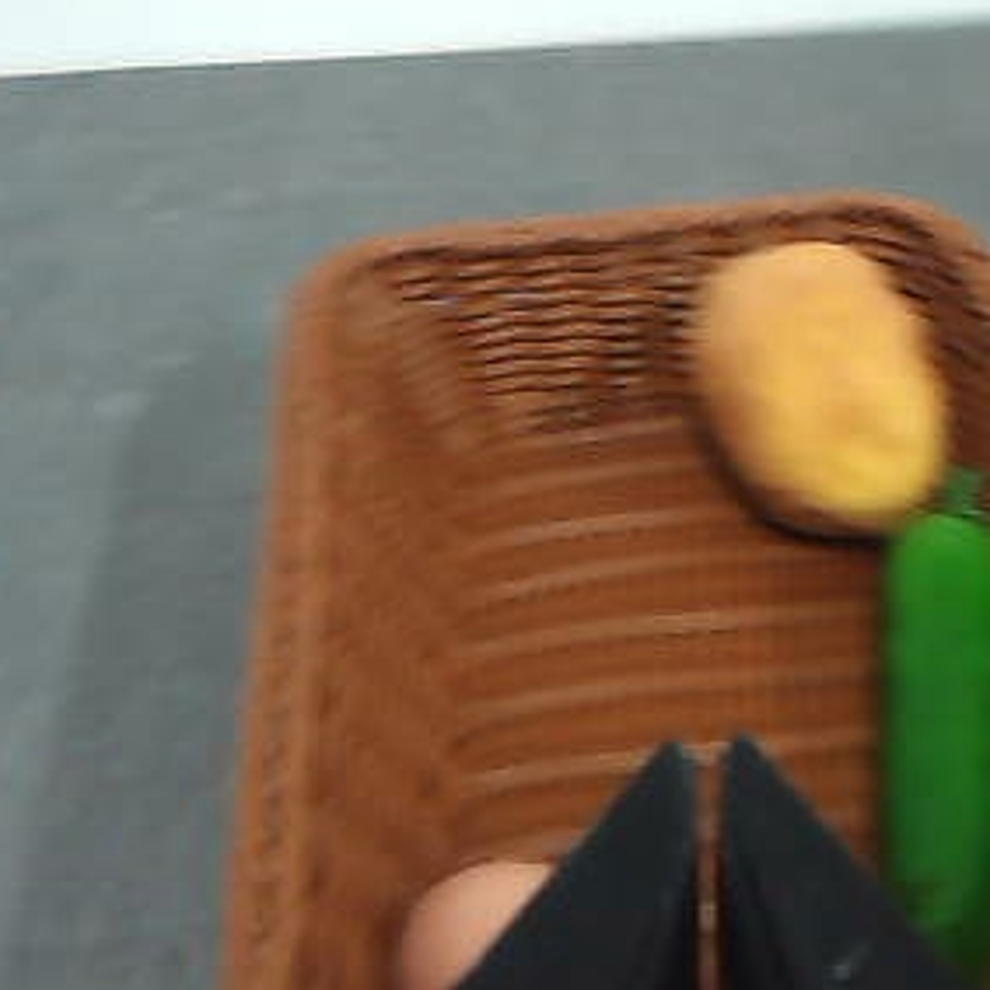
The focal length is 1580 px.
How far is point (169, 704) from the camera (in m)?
0.391
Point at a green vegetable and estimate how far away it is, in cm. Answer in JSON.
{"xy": [953, 687], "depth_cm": 34.0}
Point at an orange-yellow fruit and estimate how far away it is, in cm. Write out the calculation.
Location: (820, 383)
Edge pixels: (709, 427), (932, 356)
Apparent size = sqrt((932 - 709)**2 + (427 - 356)**2) = 234 px
Physical size ~ 6.1 cm
Depth = focal length * physical size / apparent size = 1580 * 6.1 / 234 = 41.2 cm
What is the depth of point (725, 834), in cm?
10.9
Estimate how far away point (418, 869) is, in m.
0.323
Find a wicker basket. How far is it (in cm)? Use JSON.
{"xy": [442, 620], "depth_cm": 39.3}
